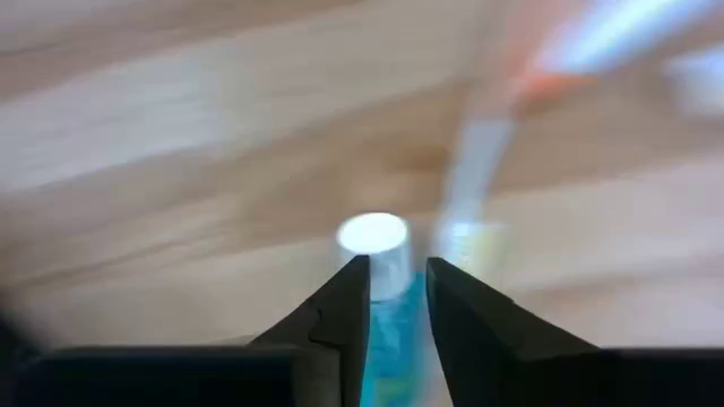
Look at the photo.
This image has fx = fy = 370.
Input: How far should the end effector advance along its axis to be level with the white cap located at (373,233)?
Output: Roughly 1.6 cm.
